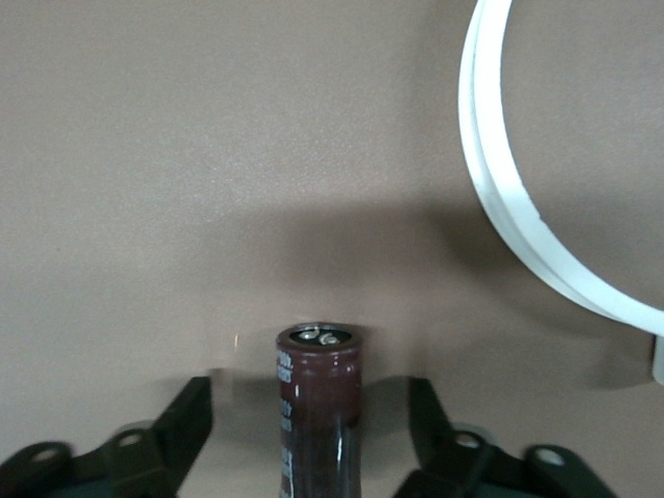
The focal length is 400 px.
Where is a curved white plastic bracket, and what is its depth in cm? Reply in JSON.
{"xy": [513, 213], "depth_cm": 11.8}
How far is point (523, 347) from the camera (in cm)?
14.7
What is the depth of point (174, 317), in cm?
15.6
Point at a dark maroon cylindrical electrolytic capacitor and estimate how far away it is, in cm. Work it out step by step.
Position in the image: (319, 363)
Edges: (281, 410), (359, 410)
Apparent size = 359 - 281 = 78 px
True size ≈ 2.6 cm
Depth = focal length * true size / apparent size = 400 * 2.6 / 78 = 13.3 cm
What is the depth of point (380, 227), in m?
0.146
